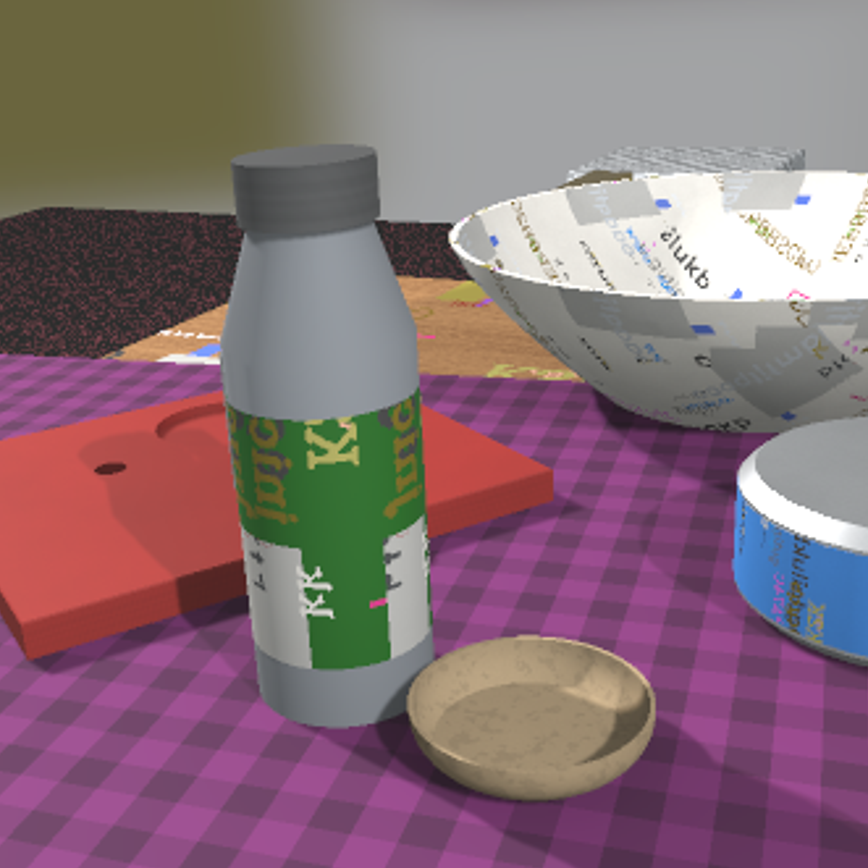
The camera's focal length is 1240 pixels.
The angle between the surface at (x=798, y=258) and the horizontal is 45 degrees.
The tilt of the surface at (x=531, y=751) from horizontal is 0 degrees.
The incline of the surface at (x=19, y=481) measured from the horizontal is 0 degrees.
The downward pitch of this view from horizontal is 21 degrees.
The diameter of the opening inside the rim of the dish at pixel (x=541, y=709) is 5cm.
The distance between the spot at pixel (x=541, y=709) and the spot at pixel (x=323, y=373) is 9cm.
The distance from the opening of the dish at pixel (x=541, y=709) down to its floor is 1cm.
